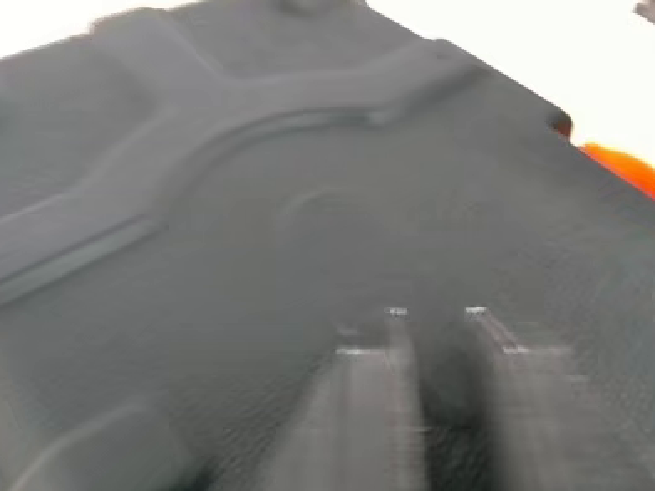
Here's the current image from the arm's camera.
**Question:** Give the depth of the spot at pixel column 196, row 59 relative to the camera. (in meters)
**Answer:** About 0.172m

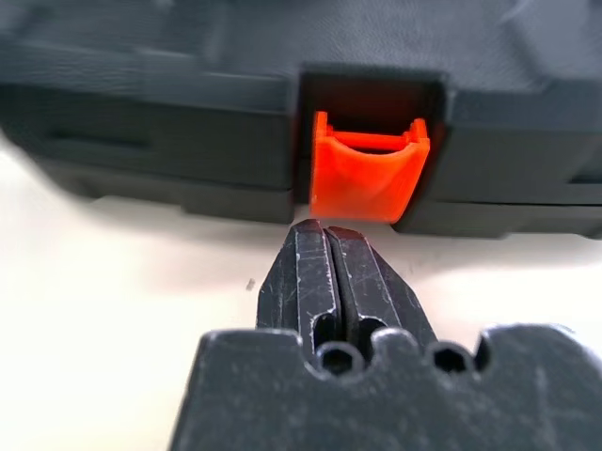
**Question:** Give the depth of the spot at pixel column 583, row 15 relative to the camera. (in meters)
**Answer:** About 0.100m

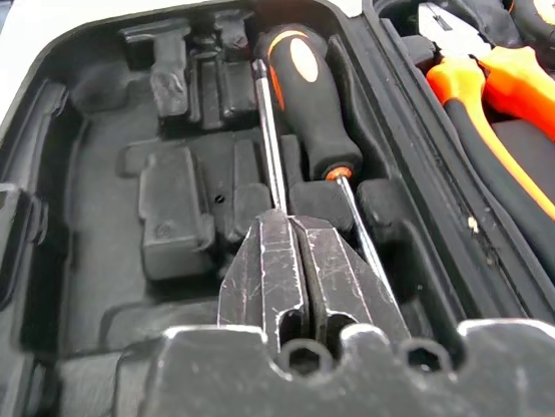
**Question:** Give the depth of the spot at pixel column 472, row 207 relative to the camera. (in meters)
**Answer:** About 0.113m

